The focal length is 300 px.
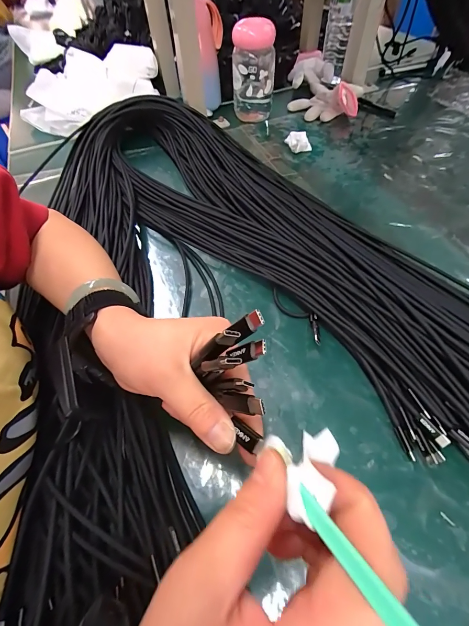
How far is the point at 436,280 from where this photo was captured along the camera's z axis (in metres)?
0.32

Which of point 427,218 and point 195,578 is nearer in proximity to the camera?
point 195,578

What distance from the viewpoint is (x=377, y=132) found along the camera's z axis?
20.51 inches

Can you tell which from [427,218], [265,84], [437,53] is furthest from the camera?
[437,53]

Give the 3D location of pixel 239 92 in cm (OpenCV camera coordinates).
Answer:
(1.0, -40.2, 54.4)

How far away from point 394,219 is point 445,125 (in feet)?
1.02

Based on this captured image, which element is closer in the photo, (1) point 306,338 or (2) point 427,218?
(1) point 306,338

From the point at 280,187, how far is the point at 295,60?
454 mm

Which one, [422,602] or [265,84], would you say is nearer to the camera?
[422,602]

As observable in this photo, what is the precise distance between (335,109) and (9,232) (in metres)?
0.58

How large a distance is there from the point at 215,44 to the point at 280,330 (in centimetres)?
56.4

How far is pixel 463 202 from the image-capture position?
1.351 feet

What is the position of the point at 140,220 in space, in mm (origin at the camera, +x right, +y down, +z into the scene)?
(-128, -126, 405)

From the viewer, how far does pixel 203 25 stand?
50.9 centimetres

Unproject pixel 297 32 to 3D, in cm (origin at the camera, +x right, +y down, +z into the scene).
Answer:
(15.5, -69.1, 73.2)

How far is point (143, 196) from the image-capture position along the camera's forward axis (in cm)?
43.4

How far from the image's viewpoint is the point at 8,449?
193 millimetres

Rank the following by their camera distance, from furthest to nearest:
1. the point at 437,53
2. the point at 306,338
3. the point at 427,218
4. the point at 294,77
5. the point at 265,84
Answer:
1. the point at 437,53
2. the point at 294,77
3. the point at 265,84
4. the point at 427,218
5. the point at 306,338

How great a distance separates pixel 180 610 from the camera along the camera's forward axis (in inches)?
3.62

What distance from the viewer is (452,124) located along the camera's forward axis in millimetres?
545

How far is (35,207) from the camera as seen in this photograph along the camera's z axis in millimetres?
295

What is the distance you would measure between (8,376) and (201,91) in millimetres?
564

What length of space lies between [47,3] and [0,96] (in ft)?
1.41
